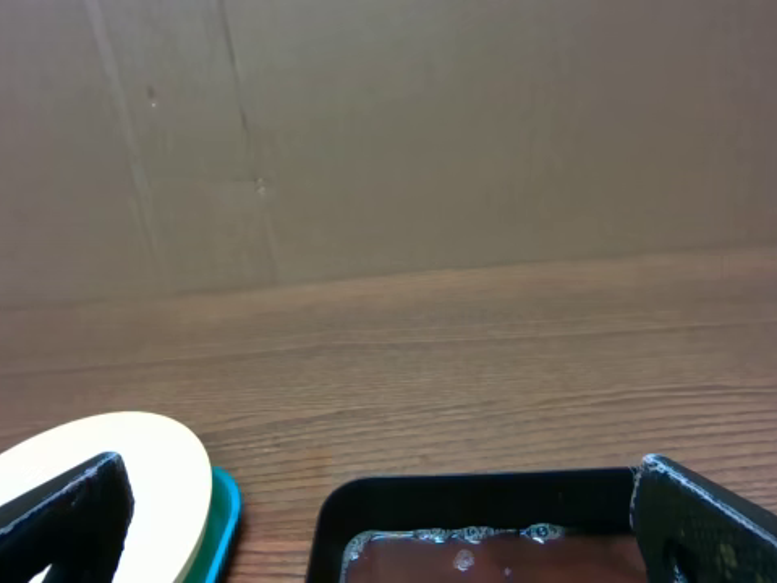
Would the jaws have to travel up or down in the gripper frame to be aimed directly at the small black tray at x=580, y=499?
The gripper should go down.
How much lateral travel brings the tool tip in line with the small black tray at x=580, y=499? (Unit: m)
Should be 0.104 metres right.
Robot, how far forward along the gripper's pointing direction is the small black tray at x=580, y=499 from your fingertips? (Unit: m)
0.130 metres more.
